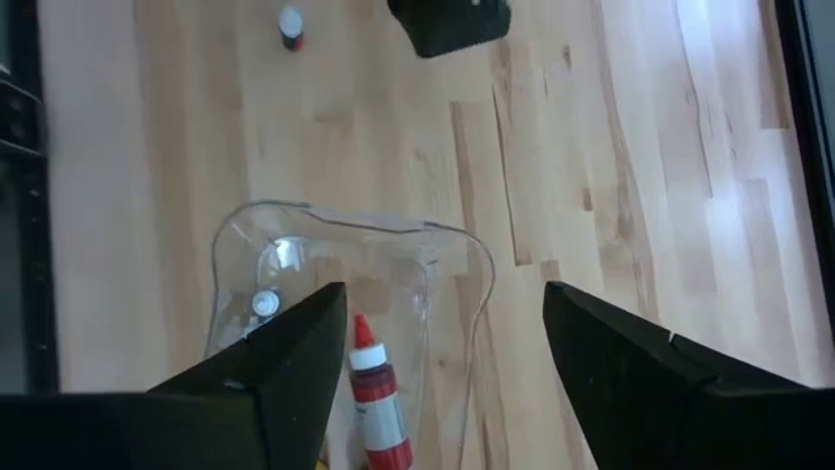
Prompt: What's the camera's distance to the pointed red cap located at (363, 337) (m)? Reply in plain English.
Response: About 0.325 metres.

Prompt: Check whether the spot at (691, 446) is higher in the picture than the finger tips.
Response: No.

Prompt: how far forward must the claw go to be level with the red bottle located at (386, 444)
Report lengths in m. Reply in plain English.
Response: Still 0.140 metres.

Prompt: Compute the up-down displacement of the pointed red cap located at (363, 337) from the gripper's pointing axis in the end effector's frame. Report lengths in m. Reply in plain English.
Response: Estimate: 0.134 metres down.

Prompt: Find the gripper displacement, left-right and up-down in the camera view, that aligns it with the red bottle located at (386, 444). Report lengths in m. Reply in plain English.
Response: Shift 0.032 metres to the left and 0.199 metres down.

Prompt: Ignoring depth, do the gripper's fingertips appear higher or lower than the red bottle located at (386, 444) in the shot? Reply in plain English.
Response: The gripper's fingertips are higher in the shot.

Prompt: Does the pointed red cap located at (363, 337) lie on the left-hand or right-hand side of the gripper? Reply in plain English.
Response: The pointed red cap located at (363, 337)? left.

